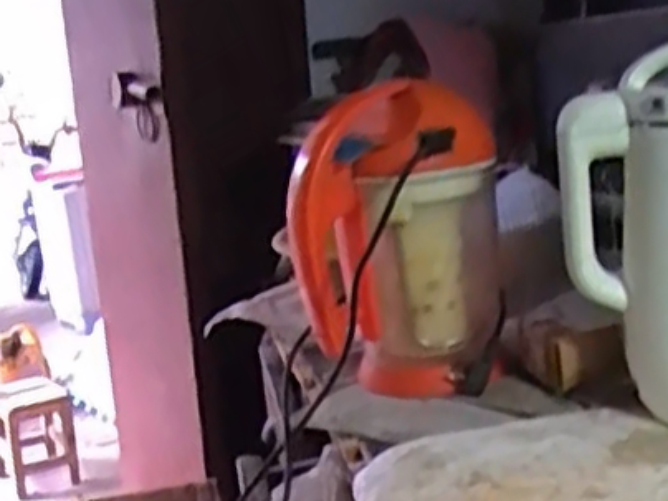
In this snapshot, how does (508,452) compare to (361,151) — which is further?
(361,151)

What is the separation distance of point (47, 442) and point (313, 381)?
5.958ft

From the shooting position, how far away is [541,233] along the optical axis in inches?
40.43

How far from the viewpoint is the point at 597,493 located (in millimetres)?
668

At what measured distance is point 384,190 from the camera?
884 mm

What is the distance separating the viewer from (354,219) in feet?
2.991

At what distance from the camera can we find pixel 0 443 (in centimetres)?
269.3

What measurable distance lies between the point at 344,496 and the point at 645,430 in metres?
0.251

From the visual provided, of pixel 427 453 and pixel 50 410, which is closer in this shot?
pixel 427 453

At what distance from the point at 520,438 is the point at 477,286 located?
23.0 cm

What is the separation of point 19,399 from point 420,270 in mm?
1951

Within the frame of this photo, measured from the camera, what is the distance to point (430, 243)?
0.917m

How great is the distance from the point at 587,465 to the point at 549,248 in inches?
14.08

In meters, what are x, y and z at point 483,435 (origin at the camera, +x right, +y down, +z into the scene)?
(0.121, 0.150, 0.778)

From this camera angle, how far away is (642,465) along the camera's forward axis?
2.300 feet

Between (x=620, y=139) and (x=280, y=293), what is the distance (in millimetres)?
677

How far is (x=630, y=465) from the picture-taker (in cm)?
70.2

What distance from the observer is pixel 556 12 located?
145.5 cm

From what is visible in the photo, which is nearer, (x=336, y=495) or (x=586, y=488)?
(x=586, y=488)

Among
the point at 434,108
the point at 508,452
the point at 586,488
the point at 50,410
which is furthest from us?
the point at 50,410

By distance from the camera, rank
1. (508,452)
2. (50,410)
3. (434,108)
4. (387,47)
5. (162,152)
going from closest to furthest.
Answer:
(508,452) < (434,108) < (162,152) < (387,47) < (50,410)

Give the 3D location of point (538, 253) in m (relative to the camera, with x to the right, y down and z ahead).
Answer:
(0.217, 0.004, 1.018)

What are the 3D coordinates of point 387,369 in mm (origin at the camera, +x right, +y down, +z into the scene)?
(52, 115, 937)
